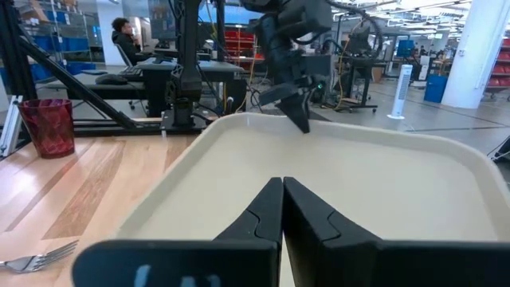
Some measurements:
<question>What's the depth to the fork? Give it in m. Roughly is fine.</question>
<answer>0.30</answer>
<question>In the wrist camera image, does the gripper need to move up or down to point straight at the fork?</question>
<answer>down</answer>
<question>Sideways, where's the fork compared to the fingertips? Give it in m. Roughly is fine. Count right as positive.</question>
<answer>-0.28</answer>
